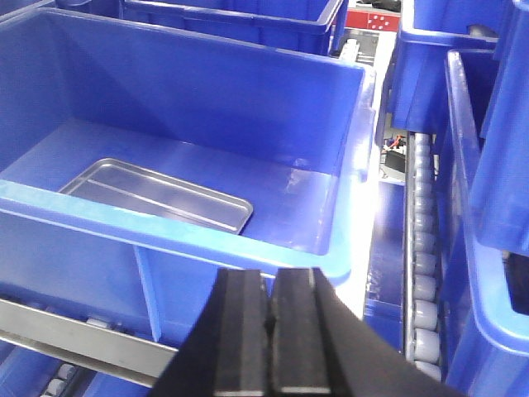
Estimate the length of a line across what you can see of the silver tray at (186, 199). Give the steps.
Actual size: about 24.2 cm
Edge pixels: (80, 174), (249, 215)
Size in pixels = sqrt((249 - 80)^2 + (215 - 174)^2) = 174 px
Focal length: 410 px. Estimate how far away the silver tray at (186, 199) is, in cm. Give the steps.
Distance from the camera = focal length * actual size / size in pixels = 410 * 24.2 / 174 = 57.0 cm
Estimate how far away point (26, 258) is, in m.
0.349
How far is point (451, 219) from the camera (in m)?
0.458
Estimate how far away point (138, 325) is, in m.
0.380
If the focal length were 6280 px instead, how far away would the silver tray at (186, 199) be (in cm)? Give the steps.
Distance from the camera = focal length * actual size / size in pixels = 6280 * 24.2 / 174 = 873.4 cm
